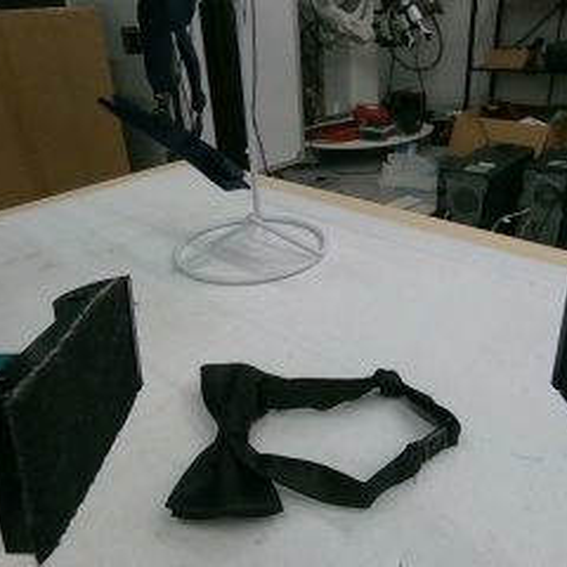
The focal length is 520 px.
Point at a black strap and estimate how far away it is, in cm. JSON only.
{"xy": [225, 487], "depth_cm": 21.6}
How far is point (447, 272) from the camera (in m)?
0.399
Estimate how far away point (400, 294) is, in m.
0.375
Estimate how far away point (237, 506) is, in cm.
20.8
